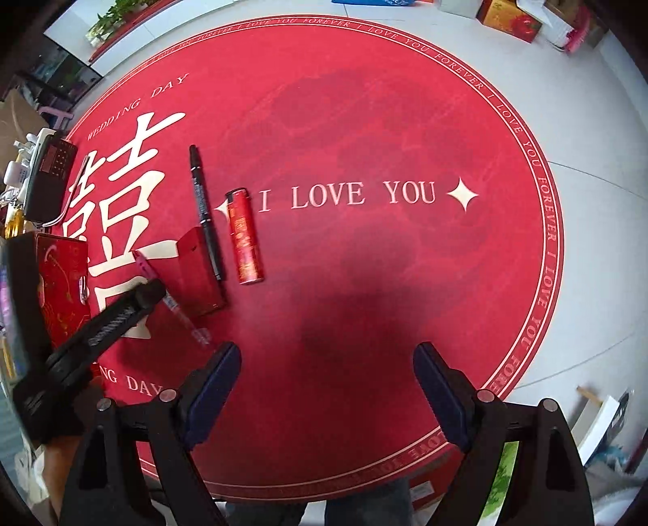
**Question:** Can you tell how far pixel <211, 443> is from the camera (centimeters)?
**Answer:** about 19.3cm

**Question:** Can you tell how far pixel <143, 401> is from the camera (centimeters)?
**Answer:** about 20.4cm

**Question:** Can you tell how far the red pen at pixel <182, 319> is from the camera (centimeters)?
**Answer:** about 19.8cm

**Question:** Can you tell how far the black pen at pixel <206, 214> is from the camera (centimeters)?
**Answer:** about 19.3cm

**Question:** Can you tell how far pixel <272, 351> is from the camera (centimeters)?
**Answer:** about 18.9cm

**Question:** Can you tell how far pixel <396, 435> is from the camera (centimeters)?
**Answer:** about 17.6cm

